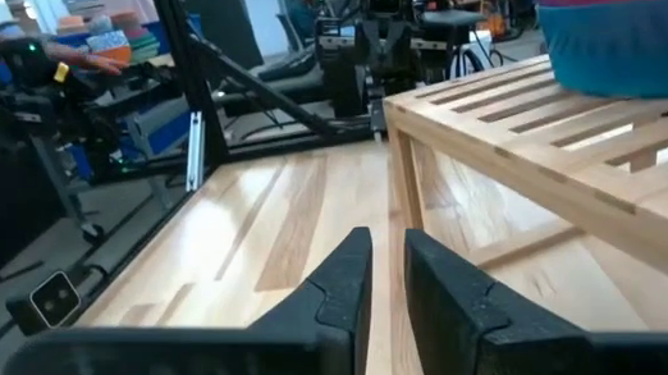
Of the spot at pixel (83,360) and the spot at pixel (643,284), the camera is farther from the spot at pixel (643,284).
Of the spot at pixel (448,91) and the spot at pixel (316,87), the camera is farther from the spot at pixel (316,87).
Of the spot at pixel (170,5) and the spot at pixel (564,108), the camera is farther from the spot at pixel (170,5).
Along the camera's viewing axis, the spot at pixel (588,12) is 0.203 m out.
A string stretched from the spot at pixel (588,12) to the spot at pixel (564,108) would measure 0.050 m.
